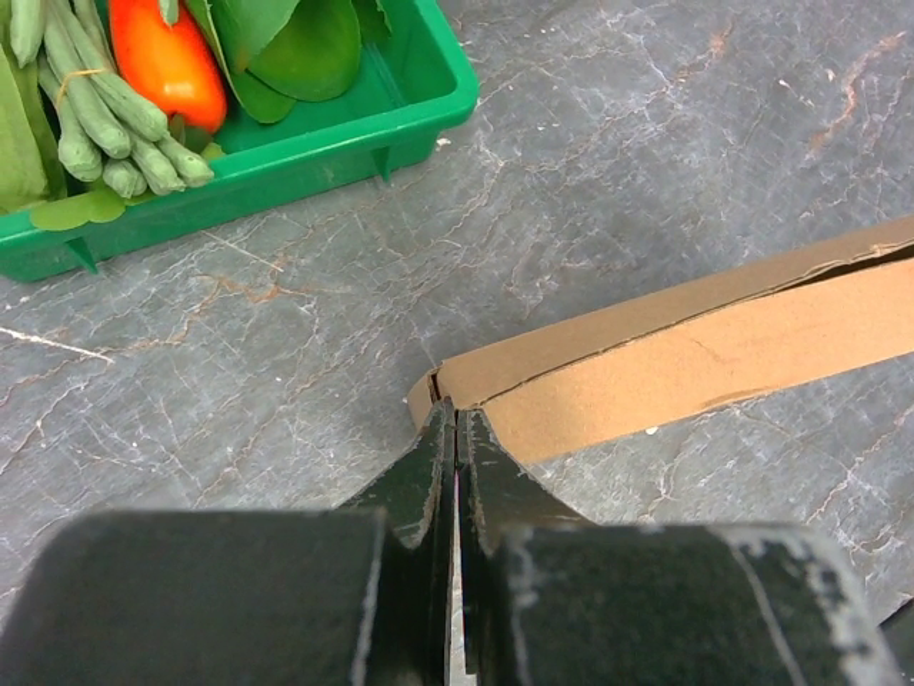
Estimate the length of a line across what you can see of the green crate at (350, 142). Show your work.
Actual span ≈ 22.0 cm
Opposite edges: (59, 273), (461, 50)
Span in pixels = √((461 − 59)² + (273 − 50)²) = 460 px
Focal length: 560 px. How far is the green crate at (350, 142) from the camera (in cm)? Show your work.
Depth = focal length × actual span ÷ span in pixels = 560 × 22.0 ÷ 460 = 26.8 cm
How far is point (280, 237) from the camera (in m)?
0.295
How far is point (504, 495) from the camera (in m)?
0.086
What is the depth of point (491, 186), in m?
0.331
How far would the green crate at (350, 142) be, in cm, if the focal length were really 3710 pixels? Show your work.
Depth = focal length × actual span ÷ span in pixels = 3710 × 22.0 ÷ 460 = 177.4 cm
